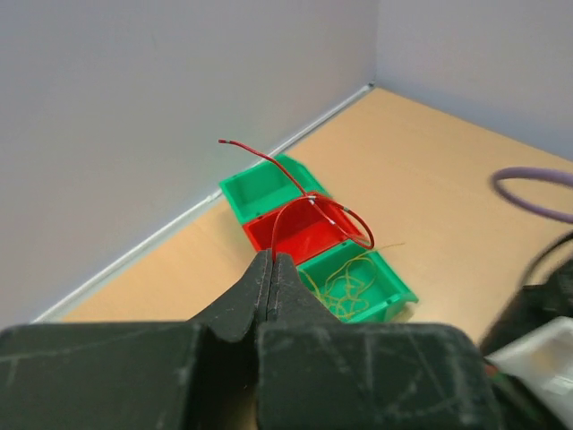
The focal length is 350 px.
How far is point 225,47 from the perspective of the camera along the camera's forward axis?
60.0 cm

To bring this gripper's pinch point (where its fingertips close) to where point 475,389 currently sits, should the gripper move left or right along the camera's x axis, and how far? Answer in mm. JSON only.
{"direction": "right", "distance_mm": 23}

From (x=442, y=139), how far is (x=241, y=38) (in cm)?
47.0

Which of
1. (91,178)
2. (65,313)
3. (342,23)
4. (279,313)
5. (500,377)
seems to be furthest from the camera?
(342,23)

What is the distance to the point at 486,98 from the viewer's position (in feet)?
2.455

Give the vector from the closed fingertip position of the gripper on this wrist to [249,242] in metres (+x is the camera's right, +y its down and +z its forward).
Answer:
(-0.069, 0.026, 0.512)

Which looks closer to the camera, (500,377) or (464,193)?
(500,377)

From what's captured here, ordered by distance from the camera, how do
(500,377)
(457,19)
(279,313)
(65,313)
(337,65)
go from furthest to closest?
(337,65) > (457,19) > (65,313) > (500,377) > (279,313)

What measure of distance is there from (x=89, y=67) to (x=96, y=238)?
293mm

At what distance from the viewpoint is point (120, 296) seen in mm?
624

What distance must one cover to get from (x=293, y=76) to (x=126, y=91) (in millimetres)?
354

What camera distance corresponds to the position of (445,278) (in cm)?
56.5

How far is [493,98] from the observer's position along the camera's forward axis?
73.7cm

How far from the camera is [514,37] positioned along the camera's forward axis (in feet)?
2.113

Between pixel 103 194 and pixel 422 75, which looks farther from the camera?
pixel 422 75

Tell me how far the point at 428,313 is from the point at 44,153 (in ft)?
1.998

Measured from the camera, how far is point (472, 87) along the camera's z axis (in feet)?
2.487

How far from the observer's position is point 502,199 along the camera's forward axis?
645mm

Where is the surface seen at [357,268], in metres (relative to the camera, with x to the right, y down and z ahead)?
(0.115, 0.081, 0.588)

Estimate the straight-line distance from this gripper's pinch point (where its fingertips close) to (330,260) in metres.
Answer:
0.404

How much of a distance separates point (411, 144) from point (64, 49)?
64.7cm

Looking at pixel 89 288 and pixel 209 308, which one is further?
pixel 89 288

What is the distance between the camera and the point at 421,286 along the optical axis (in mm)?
562

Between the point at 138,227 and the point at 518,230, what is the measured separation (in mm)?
692

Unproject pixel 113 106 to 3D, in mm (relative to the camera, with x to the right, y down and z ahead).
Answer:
(-265, -171, 523)

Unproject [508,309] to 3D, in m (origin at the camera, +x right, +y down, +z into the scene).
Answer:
(0.165, 0.067, 0.260)

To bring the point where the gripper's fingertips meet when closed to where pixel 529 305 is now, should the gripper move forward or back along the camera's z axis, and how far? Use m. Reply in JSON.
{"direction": "forward", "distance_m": 0.097}
